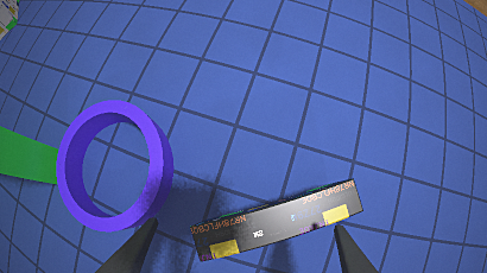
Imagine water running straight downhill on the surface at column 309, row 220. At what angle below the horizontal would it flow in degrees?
about 0°
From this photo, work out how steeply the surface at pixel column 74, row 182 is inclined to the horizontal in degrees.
about 90°
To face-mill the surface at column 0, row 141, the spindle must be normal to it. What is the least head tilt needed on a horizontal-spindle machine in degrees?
about 0°
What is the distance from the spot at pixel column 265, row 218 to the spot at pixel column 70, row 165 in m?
about 0.156m
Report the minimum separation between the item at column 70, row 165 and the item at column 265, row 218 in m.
about 0.033m
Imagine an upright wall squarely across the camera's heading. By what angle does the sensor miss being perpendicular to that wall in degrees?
about 15°
